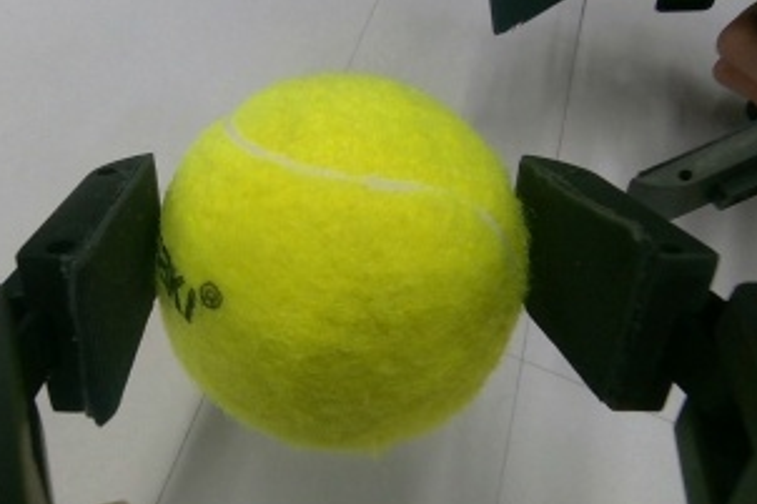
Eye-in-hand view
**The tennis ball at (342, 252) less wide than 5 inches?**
yes

